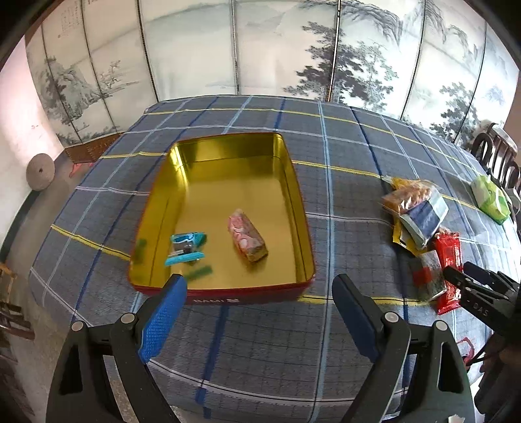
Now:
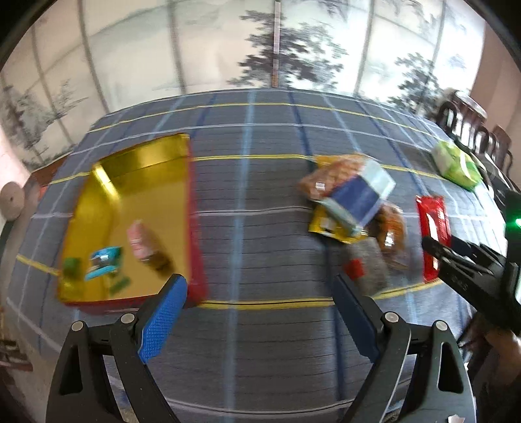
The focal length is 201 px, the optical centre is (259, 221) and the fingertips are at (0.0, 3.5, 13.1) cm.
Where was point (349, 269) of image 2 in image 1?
[420, 275]
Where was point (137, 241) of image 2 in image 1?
[240, 230]
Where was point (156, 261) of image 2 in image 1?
[259, 253]
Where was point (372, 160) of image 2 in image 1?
[434, 187]
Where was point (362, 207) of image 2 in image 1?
[428, 226]
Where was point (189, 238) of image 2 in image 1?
[307, 235]
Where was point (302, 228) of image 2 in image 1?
[382, 238]
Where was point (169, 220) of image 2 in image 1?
[261, 214]
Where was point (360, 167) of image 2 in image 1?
[428, 192]
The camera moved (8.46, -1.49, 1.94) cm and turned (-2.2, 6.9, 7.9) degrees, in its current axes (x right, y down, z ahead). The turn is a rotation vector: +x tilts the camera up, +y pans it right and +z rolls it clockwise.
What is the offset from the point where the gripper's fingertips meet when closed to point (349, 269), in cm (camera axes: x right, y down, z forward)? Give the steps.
Match in image 1: (420, 275)
Lens distortion: too large to triangulate
Depth by eye ≈ 18.6 cm
Right of the camera ≈ 9.1 cm
Down from the camera ≈ 4.9 cm
Offset = (right, down, depth) − fingertips = (9.1, 4.9, 18.6) − (0.0, 3.5, 13.1) = (9.1, 1.4, 5.5) cm
Would the fingertips close on that exact spot? no
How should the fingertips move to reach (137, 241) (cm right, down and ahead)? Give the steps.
Match in image 1: (240, 230)
Lens distortion: too large to triangulate
Depth by eye ≈ 17.9 cm
Right of the camera ≈ -12.6 cm
Down from the camera ≈ 2.1 cm
Offset = (right, down, depth) − fingertips = (-12.6, 2.1, 17.9) − (0.0, 3.5, 13.1) = (-12.6, -1.4, 4.8) cm
Would the fingertips close on that exact spot? no
